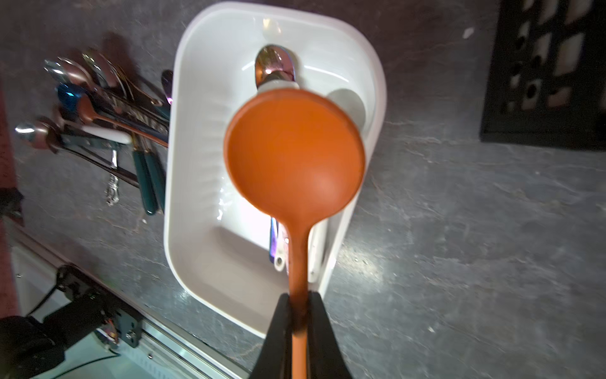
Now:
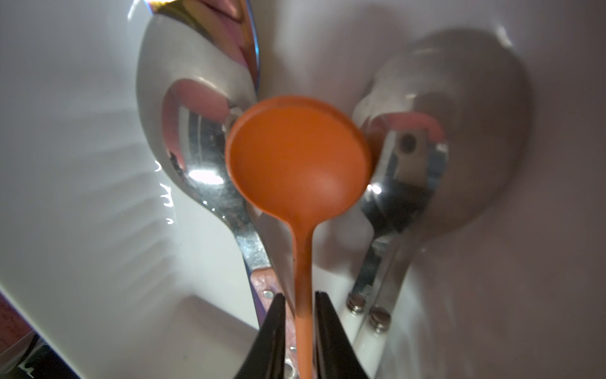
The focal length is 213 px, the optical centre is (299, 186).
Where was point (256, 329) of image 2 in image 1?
[261, 245]
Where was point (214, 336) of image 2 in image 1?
[231, 253]
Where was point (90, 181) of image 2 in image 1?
[208, 130]
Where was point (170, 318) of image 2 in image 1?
[208, 233]
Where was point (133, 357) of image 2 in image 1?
[189, 244]
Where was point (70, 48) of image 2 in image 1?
[222, 79]
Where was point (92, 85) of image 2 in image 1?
[222, 93]
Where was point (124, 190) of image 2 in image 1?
[216, 140]
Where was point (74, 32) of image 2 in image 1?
[225, 74]
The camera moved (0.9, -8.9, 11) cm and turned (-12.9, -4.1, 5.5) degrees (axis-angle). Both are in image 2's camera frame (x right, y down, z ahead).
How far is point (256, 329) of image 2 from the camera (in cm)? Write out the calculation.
In image 1: (261, 245)
Lens distortion: small, but non-square pixels can throw off triangulation
Estimated depth ≈ 15.8 cm
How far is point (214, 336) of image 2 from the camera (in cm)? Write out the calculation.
In image 1: (231, 253)
Lens distortion: small, but non-square pixels can throw off triangulation
Estimated depth ≈ 16.9 cm
